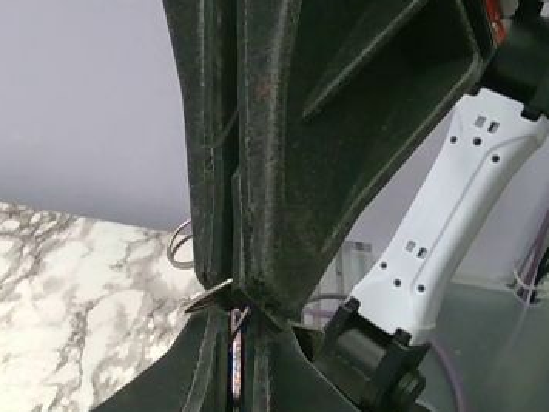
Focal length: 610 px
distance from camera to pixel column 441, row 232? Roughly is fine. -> Pixel column 441, row 232 is at a depth of 46 centimetres.
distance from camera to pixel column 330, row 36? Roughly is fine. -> Pixel column 330, row 36 is at a depth of 13 centimetres.
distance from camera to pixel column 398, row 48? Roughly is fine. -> Pixel column 398, row 48 is at a depth of 14 centimetres.
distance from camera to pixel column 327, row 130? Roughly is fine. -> Pixel column 327, row 130 is at a depth of 12 centimetres.
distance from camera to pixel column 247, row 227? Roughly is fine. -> Pixel column 247, row 227 is at a depth of 11 centimetres.
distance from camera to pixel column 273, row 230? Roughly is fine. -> Pixel column 273, row 230 is at a depth of 11 centimetres.
